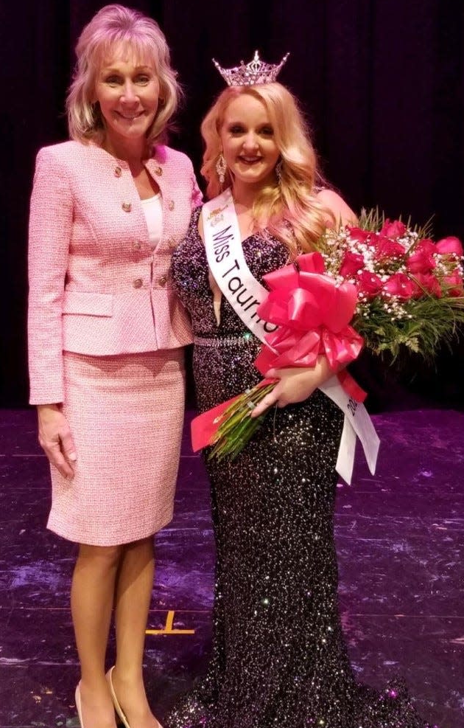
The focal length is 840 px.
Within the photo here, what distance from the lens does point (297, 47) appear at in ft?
12.8

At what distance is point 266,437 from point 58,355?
1.45 ft

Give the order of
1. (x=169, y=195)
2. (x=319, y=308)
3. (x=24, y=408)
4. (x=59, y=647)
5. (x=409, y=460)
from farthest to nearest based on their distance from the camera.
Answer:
(x=24, y=408), (x=409, y=460), (x=59, y=647), (x=169, y=195), (x=319, y=308)

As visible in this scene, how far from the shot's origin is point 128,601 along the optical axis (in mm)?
1868

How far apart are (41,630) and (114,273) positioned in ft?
3.51

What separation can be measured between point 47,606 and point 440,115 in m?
3.01

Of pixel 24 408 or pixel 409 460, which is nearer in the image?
pixel 409 460

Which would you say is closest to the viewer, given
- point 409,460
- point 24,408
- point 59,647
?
point 59,647

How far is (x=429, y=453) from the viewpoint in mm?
3598

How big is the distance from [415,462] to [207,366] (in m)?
1.97

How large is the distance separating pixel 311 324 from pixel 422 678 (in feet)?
3.41

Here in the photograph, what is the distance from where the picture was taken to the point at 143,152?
5.94 ft

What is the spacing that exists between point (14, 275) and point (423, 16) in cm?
234

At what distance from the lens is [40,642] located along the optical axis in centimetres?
220

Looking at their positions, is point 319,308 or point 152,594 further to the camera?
point 152,594

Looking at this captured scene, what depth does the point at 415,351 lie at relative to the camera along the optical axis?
1.55 m

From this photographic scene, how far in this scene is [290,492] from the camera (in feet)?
5.48

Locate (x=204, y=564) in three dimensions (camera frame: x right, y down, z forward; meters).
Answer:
(-0.08, 0.61, 2.60)

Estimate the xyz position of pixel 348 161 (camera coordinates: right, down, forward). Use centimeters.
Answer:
(57, -98, 406)

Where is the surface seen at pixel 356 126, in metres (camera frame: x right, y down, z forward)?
(0.60, -1.14, 4.02)

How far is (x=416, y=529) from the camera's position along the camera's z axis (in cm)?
284

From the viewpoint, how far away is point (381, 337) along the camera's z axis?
1.58 metres
